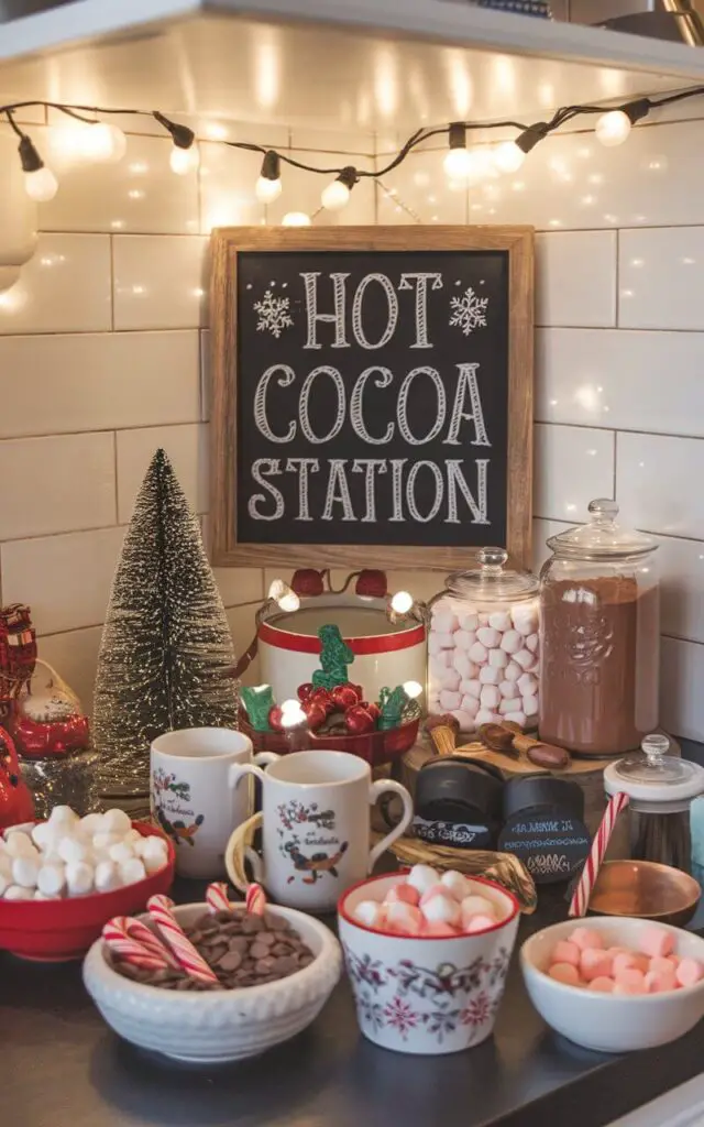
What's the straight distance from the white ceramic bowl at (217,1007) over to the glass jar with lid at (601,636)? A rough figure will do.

approximately 0.5 m

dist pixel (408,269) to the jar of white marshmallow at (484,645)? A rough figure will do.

approximately 0.4 m

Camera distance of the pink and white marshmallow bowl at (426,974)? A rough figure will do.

approximately 1.4 m

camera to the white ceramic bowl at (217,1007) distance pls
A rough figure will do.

approximately 1.4 m

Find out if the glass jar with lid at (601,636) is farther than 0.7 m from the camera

yes

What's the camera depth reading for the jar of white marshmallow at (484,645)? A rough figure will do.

approximately 1.8 m

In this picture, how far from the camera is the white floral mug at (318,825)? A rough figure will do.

approximately 1.6 m

